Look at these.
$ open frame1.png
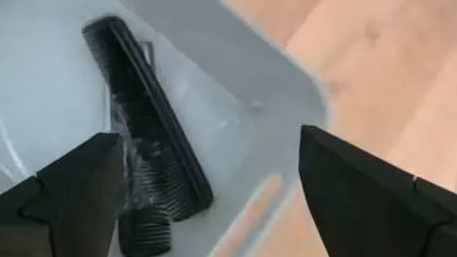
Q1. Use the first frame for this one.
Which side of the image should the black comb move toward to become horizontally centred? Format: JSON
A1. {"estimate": "right"}

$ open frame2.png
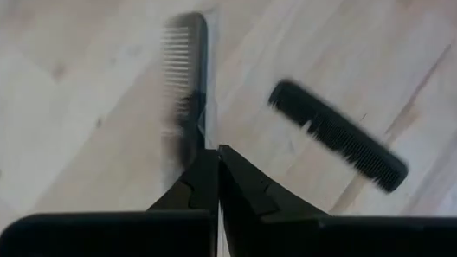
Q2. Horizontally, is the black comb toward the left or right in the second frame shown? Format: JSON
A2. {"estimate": "right"}

